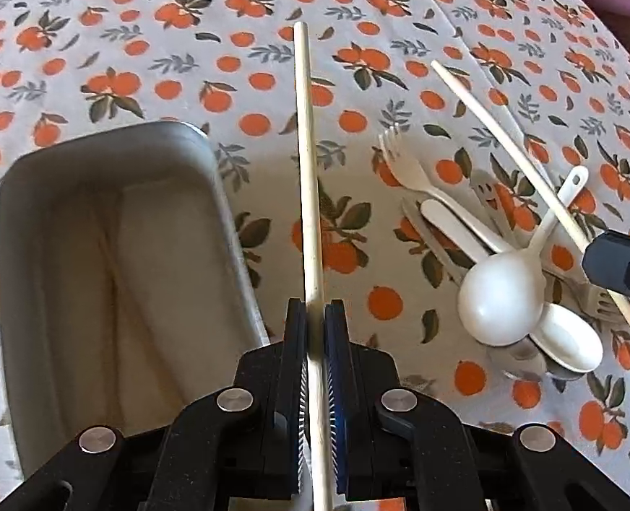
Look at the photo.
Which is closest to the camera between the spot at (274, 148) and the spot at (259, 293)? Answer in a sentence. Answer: When the spot at (274, 148) and the spot at (259, 293) are compared by distance to the camera, the closer is the spot at (259, 293).
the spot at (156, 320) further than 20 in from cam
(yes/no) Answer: No
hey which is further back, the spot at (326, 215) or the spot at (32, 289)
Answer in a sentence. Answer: In this photo, of the spot at (326, 215) and the spot at (32, 289), the more distant one is the spot at (326, 215).
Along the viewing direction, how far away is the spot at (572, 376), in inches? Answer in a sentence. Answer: Looking through the camera, the spot at (572, 376) is about 9.8 in away.
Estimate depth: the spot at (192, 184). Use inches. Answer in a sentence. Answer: The z-distance from the camera to the spot at (192, 184) is 10.5 in.
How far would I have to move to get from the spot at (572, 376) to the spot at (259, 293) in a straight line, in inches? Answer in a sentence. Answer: A straight line from the spot at (572, 376) to the spot at (259, 293) would be 8.2 in long.
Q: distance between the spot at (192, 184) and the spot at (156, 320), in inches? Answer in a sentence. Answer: The straight-line distance between the spot at (192, 184) and the spot at (156, 320) is 3.4 in.
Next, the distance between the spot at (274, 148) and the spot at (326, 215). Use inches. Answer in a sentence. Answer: The straight-line distance between the spot at (274, 148) and the spot at (326, 215) is 2.4 in.
